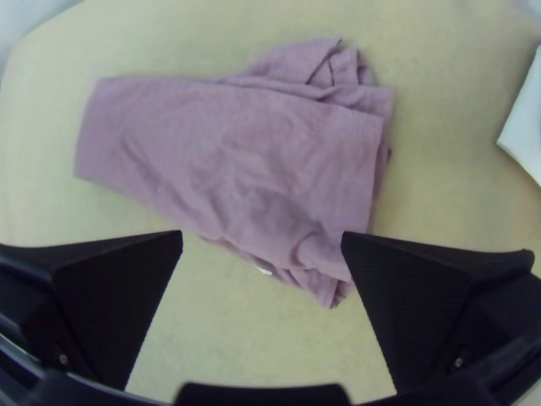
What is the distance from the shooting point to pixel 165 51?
8.97 inches

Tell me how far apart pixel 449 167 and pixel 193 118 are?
0.767 ft

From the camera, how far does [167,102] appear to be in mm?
210

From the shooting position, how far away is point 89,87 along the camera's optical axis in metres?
0.249

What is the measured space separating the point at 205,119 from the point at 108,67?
181mm

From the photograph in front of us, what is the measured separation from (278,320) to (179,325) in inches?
4.35

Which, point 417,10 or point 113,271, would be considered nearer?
point 113,271

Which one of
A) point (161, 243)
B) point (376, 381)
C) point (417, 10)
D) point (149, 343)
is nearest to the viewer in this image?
point (161, 243)

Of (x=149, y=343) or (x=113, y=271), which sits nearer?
(x=113, y=271)

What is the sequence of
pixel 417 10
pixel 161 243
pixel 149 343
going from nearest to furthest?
pixel 161 243 → pixel 417 10 → pixel 149 343

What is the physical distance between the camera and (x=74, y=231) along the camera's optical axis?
0.877ft

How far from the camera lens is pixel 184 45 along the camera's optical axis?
0.735 feet

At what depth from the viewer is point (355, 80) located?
0.190 m

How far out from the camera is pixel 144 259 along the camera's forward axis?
7.6 cm

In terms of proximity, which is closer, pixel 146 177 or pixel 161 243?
pixel 161 243

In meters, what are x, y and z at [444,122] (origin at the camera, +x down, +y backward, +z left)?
(-0.069, -0.190, -0.161)

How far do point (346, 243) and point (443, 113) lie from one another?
17.9 centimetres

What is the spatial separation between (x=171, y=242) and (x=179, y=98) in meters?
0.161

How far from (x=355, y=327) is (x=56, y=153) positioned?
42.5cm

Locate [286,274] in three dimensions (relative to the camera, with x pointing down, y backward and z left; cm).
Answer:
(6.0, -21.2, -1.4)

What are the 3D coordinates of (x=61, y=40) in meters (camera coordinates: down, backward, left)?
(-0.257, -0.258, 0.352)

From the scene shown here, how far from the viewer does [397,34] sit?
18.9 centimetres

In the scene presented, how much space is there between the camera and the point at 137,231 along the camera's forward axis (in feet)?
0.810
